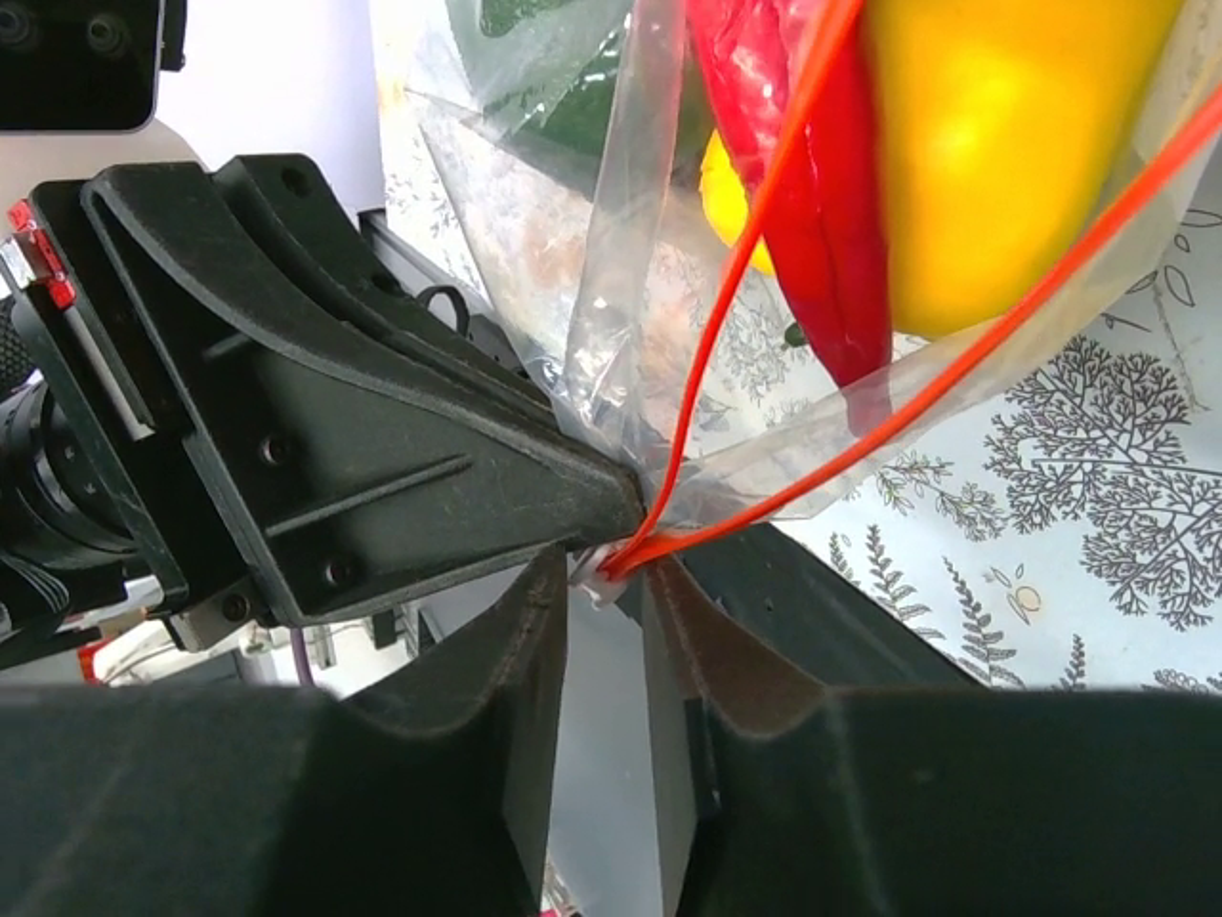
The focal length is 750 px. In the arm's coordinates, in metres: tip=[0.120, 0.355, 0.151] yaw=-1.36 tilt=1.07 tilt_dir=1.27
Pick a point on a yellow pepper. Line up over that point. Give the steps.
Yellow pepper: at (1007, 96)
Spot straight below the gripper: (1002, 430)
Gap right in the picture ≈ 0.039 m
Gap up in the picture ≈ 0.084 m
Picture right, in the arm's axes = (cos(yaw), sin(yaw)) = (cos(-1.36), sin(-1.36)) = (0.209, -0.978)
Picture up, in the arm's axes = (-sin(yaw), cos(yaw)) = (0.978, 0.209)
Move = gap right * picture right + gap up * picture up = 0.039 * (0.209, -0.978) + 0.084 * (0.978, 0.209) = (0.090, -0.021) m
New position = tip + move = (0.120, 0.355) + (0.090, -0.021) = (0.210, 0.334) m
Distance to move = sqrt(0.090^2 + (-0.021)^2) = 0.092 m
Already lined up (within 0.02 m)? 0.092 >= 0.02, so no
